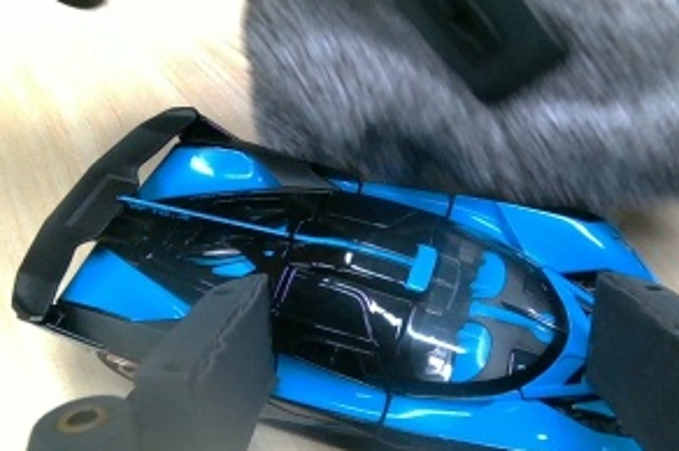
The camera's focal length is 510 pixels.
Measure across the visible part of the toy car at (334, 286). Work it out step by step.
True size: about 12.5 cm
Edges: (70, 195), (582, 371)
Apparent size = sqrt((582 - 70)^2 + (371 - 195)^2) = 541 px
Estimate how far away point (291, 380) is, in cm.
10.2
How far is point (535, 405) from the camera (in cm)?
9.8
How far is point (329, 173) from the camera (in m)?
0.132
